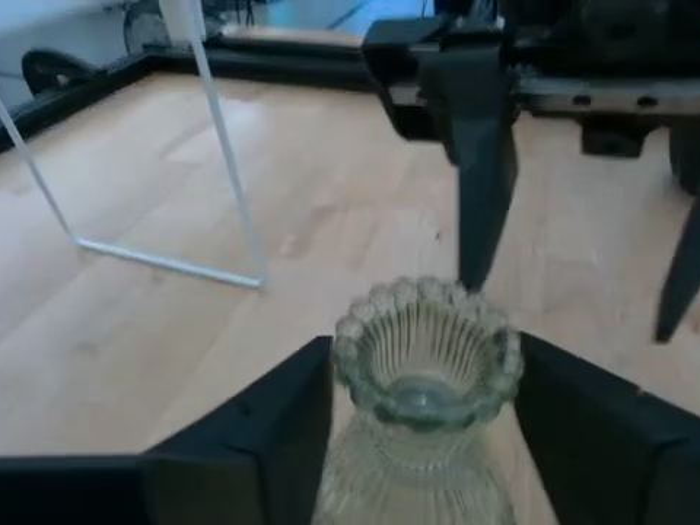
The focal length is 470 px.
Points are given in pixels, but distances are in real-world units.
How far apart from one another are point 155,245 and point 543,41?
21.9cm

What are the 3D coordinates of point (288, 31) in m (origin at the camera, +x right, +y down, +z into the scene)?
(-0.074, -0.277, 0.571)

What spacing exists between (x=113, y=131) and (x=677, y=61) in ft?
1.259

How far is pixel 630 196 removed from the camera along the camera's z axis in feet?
0.944

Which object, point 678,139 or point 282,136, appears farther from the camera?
point 282,136

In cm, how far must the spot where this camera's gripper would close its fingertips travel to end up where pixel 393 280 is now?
13.3

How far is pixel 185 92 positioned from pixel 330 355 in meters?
0.415

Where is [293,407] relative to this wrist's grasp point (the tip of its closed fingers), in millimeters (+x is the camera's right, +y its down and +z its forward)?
(-24, 2, -36)

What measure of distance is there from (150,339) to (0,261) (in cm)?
11.8

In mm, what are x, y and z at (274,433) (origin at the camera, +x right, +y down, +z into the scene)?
(-10, 24, 65)

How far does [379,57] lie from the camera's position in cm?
18.0

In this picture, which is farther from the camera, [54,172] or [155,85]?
[155,85]

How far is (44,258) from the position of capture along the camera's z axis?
0.873 ft

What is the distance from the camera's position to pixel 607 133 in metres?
0.167

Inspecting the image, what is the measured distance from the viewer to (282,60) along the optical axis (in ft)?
1.506

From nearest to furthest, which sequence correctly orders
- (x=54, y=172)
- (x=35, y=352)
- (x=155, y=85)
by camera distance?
(x=35, y=352)
(x=54, y=172)
(x=155, y=85)

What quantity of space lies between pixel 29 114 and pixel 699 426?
0.467 metres

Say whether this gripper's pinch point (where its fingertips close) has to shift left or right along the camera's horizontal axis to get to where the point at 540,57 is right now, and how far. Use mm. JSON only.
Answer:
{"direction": "right", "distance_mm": 50}

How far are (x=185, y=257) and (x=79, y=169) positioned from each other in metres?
0.143

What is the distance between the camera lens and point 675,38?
0.445 ft

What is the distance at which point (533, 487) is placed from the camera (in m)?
0.158

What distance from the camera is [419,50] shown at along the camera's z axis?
16.6cm

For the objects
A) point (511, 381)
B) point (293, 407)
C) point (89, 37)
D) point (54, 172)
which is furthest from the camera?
point (89, 37)

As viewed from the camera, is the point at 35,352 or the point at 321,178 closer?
the point at 35,352

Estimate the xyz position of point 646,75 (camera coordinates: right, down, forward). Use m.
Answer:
(0.095, -0.060, 0.145)

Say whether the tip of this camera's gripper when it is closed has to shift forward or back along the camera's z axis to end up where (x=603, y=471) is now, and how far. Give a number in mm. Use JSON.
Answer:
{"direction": "back", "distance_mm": 42}

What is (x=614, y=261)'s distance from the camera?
243 mm
